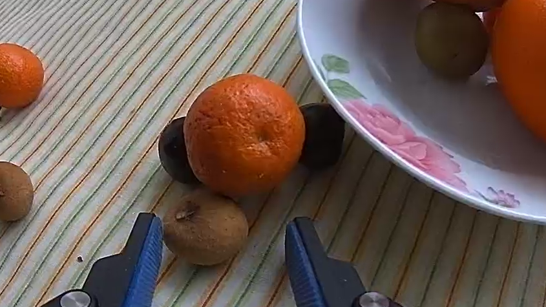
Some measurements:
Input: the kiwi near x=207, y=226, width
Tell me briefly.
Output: Width-wise, the kiwi near x=207, y=226 comes in at 24 mm.
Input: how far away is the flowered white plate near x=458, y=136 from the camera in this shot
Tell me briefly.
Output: Looking through the camera, the flowered white plate near x=458, y=136 is about 129 mm away.
